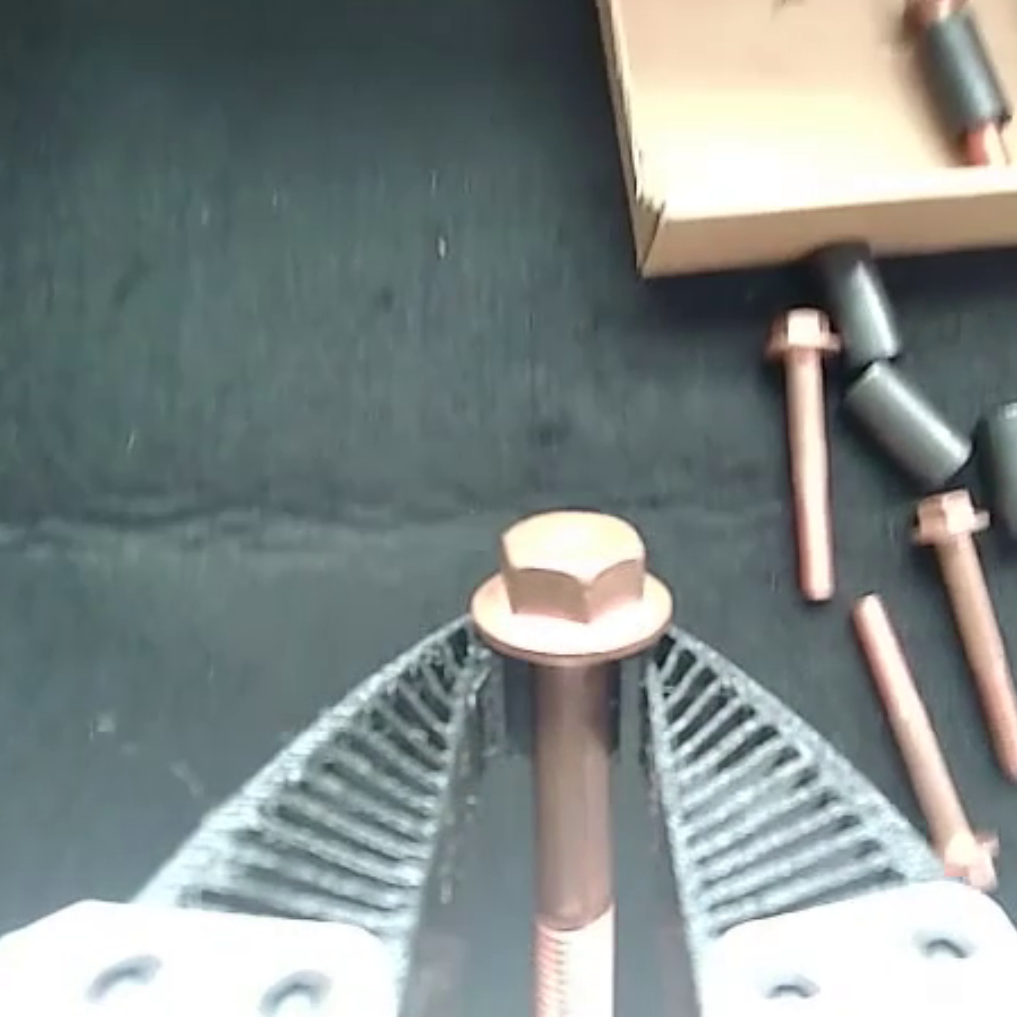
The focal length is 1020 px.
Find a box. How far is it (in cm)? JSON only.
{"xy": [780, 132], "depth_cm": 29.5}
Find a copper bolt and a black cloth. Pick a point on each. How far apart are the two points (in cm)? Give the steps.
Copper bolt: pixel (800, 340), depth ≈ 26.9 cm
Black cloth: pixel (302, 318), depth ≈ 25.9 cm
Gap across the image ≈ 12.7 cm
Depth gap = 26.9 - 25.9 = 1.0 cm
Straight-line distance = √(gap across the image² + depth gap²) = √(12.7² + 1.0²) = 12.7 cm
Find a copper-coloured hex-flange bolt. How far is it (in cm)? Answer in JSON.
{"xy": [947, 517], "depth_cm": 26.7}
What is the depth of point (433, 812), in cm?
9.2
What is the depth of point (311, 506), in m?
0.250
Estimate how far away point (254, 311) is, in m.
0.257
